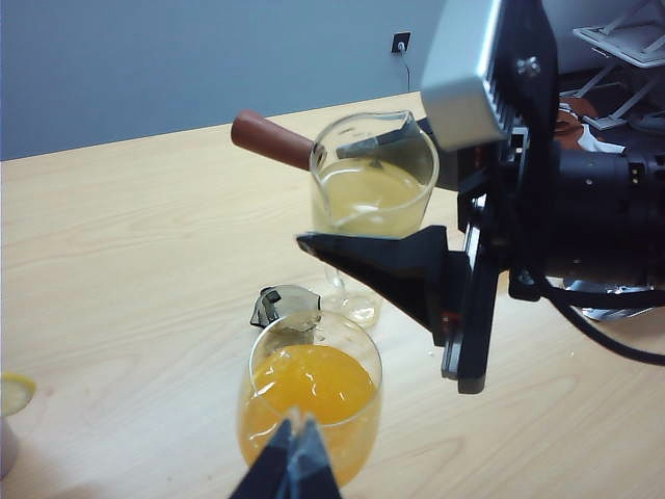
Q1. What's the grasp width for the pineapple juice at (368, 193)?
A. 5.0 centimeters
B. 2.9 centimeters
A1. A. 5.0 centimeters

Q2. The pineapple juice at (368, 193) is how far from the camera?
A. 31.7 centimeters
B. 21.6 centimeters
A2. B. 21.6 centimeters

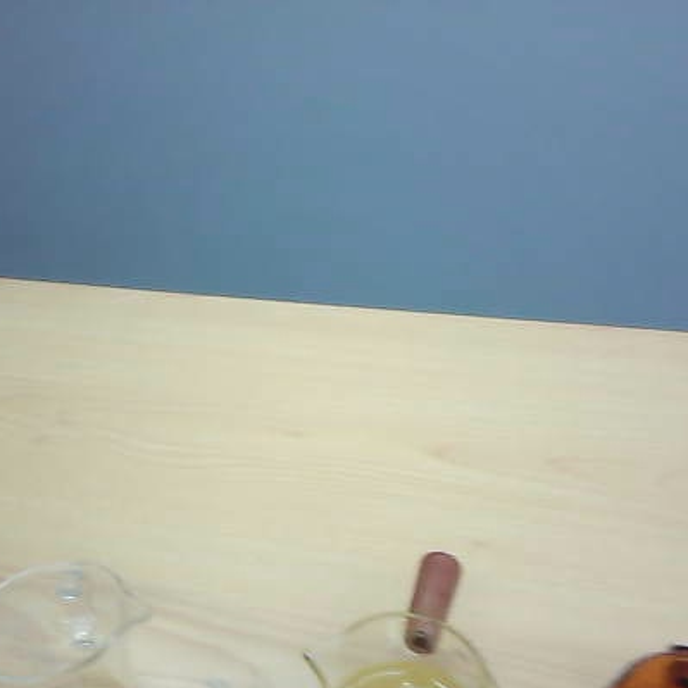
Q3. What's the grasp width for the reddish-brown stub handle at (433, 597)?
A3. 1.7 centimeters

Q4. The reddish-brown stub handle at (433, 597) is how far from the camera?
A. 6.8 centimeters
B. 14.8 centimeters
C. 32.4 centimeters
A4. C. 32.4 centimeters

